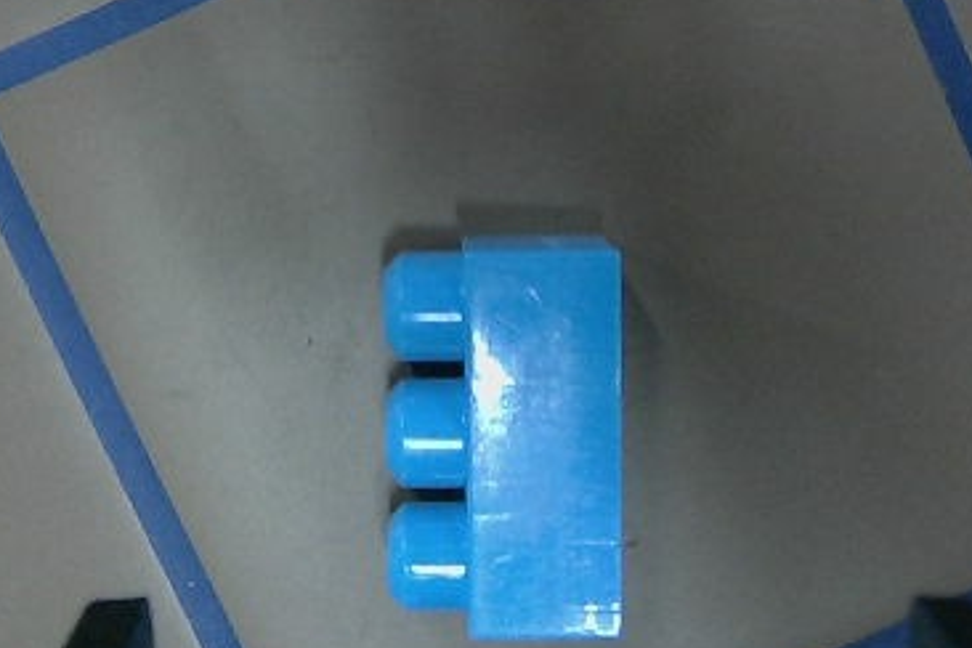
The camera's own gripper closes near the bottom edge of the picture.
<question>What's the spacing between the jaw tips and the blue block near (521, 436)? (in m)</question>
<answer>0.135 meters</answer>
